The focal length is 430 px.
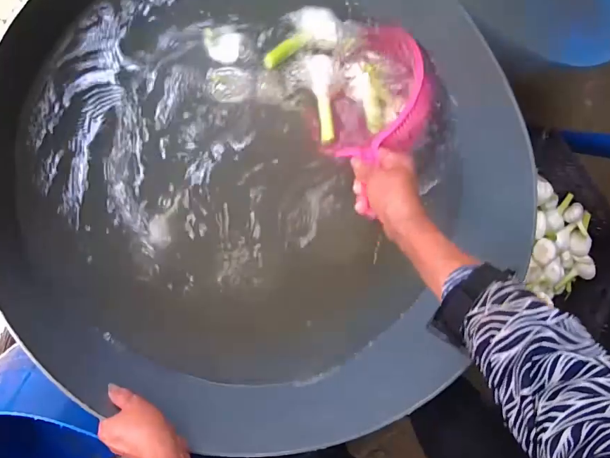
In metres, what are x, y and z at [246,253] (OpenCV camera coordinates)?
(-0.072, 0.029, 0.526)

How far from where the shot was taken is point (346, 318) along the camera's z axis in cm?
60.2

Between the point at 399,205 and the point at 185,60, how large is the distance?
285mm

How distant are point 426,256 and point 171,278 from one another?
306 millimetres

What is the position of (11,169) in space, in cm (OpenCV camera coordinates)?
(-33.2, -7.9, 40.9)

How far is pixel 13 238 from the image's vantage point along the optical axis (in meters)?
0.435

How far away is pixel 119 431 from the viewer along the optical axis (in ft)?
1.215

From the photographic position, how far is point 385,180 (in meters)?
0.452

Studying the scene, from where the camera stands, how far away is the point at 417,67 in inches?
19.09

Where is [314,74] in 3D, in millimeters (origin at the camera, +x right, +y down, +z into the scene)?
(15, -192, 510)

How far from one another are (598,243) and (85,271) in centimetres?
99.1

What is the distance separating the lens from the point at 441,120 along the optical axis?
549 mm

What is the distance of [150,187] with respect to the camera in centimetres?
49.0

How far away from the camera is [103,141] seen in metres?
0.458

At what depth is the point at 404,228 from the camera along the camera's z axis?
433mm

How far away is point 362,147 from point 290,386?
1.099 ft

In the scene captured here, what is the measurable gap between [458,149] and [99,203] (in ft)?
1.526
